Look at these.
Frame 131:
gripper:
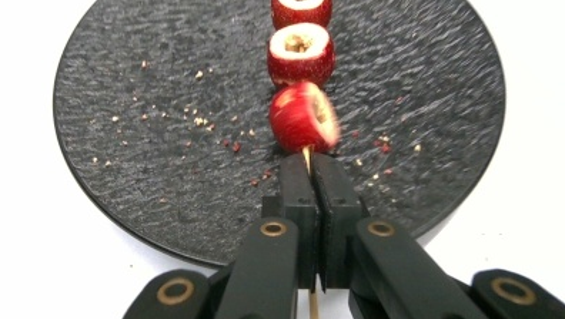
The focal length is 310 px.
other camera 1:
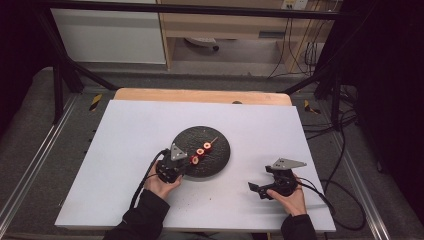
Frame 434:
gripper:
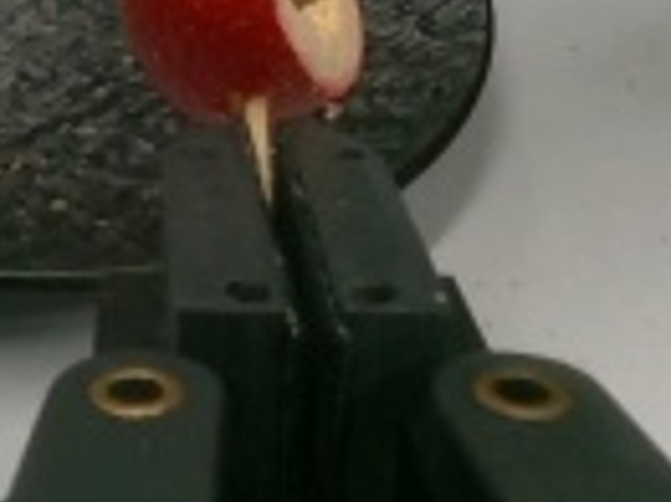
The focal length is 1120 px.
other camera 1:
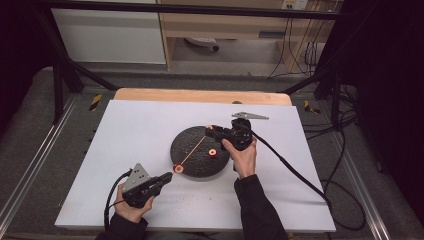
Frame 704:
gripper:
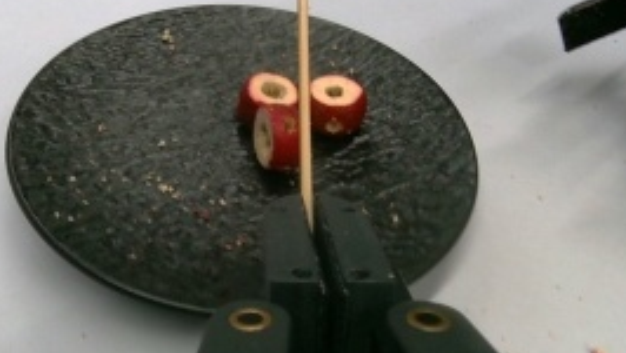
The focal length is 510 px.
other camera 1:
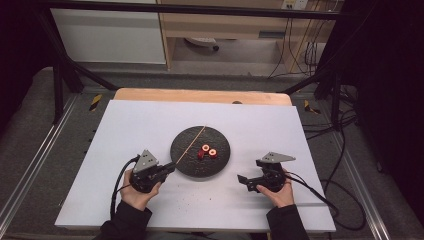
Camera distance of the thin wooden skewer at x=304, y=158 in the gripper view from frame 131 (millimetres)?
108
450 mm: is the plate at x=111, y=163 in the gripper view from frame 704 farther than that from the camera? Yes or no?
No
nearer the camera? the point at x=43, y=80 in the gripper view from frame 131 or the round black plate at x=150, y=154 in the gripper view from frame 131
round black plate at x=150, y=154 in the gripper view from frame 131
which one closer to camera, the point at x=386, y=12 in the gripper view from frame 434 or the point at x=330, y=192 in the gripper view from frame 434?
point at x=330, y=192 in the gripper view from frame 434
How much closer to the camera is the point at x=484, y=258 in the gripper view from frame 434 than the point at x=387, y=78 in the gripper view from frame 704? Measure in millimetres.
48
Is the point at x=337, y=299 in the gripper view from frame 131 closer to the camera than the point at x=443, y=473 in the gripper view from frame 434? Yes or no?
No
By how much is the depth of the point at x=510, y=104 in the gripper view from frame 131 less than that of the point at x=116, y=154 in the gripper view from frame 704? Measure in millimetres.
55
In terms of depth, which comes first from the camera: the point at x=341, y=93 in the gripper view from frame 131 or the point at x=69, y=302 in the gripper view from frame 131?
point at x=69, y=302 in the gripper view from frame 131
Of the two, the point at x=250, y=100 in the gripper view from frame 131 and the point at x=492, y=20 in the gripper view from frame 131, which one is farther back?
point at x=492, y=20 in the gripper view from frame 131
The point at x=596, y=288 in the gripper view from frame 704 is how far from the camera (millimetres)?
229
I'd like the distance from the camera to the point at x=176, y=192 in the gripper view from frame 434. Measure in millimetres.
97
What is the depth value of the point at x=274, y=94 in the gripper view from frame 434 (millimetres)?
135
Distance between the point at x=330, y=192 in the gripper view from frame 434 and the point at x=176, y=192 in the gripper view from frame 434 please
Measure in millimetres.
13
